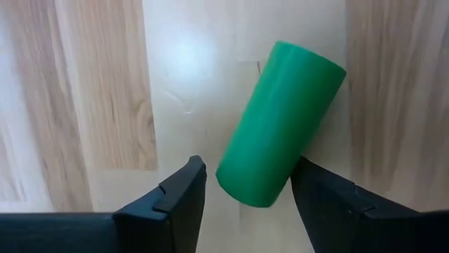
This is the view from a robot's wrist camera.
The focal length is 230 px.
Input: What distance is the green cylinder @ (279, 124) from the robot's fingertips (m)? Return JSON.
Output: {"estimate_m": 0.037}
